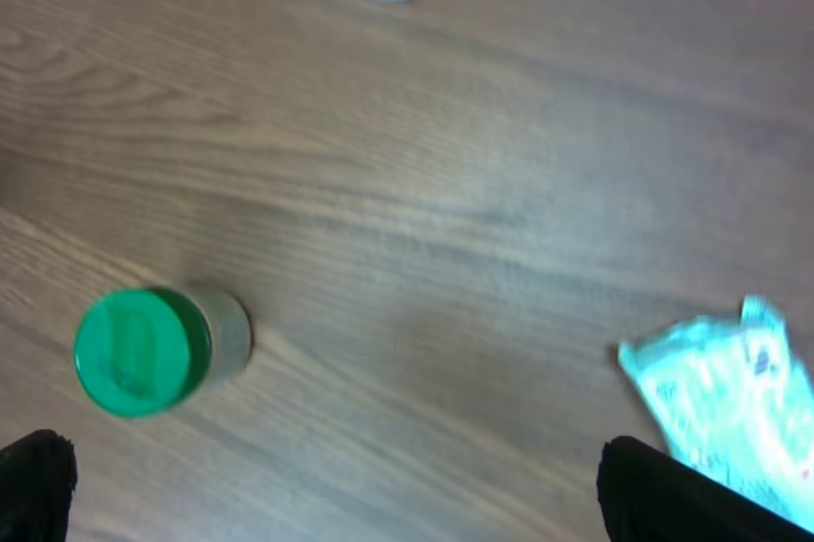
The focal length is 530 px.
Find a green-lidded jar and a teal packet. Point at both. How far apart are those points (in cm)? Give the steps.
Green-lidded jar: at (161, 337), depth ≈ 25.9 cm
Teal packet: at (716, 374), depth ≈ 26.5 cm
Difference across the image ≈ 27.8 cm
Depth difference = 26.5 - 25.9 = 0.6 cm
Straight-line distance = √(difference across the image² + depth difference²) = √(27.8² + 0.6²) = 27.8 cm
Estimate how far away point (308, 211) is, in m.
0.334
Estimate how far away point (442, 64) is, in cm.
31.9
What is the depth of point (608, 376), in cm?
29.4
